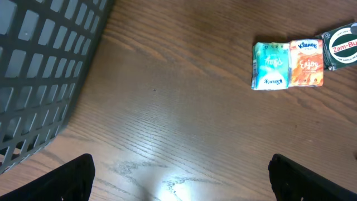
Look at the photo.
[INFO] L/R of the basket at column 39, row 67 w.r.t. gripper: Left.
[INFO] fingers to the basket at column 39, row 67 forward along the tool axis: 11 centimeters.
